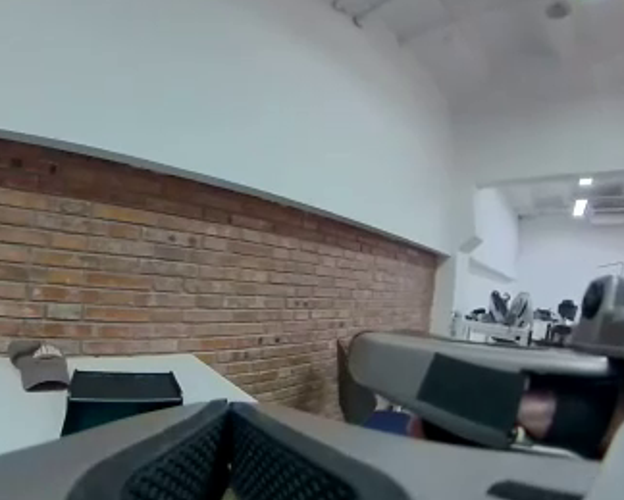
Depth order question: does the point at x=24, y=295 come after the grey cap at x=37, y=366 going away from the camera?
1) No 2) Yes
2)
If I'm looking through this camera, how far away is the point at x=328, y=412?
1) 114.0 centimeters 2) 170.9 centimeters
2)
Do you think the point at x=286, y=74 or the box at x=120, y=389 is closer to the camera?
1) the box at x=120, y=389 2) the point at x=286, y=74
1)
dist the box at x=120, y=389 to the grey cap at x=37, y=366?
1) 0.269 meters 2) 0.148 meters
1)
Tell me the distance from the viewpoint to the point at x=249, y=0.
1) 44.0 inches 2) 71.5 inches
1)
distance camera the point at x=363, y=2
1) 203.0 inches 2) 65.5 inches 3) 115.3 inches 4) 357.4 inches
2)
